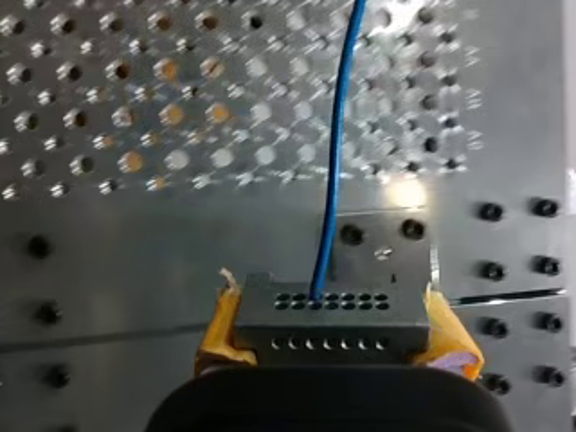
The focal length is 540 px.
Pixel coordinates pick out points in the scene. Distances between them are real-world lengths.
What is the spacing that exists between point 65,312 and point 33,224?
42mm

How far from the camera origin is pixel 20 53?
0.240 metres

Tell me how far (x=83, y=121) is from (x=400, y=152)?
0.473 ft

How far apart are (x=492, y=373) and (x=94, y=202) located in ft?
0.694

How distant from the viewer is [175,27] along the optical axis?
245 mm

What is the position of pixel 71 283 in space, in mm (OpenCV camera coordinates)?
(-97, 30, 251)

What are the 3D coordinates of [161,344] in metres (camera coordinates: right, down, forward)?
(-0.059, 0.060, 0.257)

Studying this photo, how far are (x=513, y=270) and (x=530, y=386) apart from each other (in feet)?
0.205

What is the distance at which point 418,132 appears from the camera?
0.260 metres

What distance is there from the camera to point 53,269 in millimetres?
249

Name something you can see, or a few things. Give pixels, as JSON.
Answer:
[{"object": "grey connector", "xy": [332, 326]}, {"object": "blue cable", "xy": [337, 135]}]

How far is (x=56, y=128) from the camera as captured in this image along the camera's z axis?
0.244m

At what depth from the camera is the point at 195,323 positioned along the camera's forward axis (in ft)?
0.844

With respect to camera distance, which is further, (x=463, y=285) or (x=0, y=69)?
(x=463, y=285)

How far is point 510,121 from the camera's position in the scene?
0.865 feet

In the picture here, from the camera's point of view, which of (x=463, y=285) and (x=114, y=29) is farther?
(x=463, y=285)

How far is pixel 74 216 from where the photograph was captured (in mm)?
248
